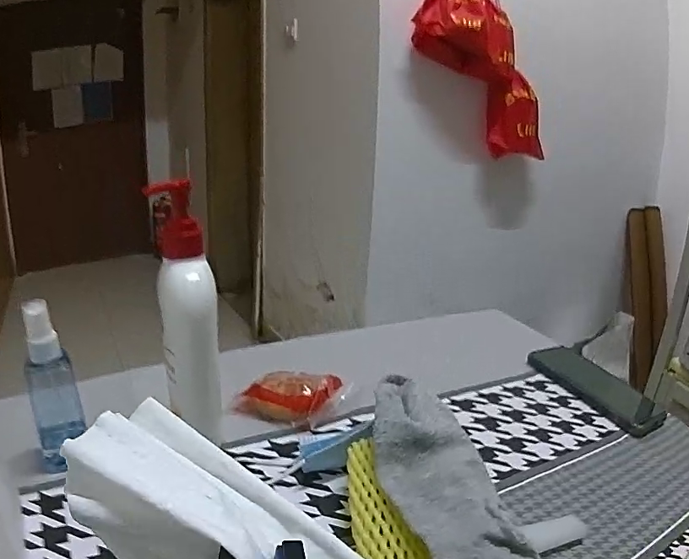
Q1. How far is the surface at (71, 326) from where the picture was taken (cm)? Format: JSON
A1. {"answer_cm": 242}

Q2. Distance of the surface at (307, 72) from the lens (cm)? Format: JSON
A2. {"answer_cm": 169}

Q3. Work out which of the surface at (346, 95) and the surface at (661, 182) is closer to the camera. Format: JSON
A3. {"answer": "surface at (346, 95)"}

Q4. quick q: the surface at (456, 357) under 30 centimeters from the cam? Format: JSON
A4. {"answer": false}

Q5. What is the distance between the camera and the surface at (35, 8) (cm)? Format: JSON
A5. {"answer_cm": 285}

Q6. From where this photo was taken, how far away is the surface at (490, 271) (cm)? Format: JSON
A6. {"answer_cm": 176}

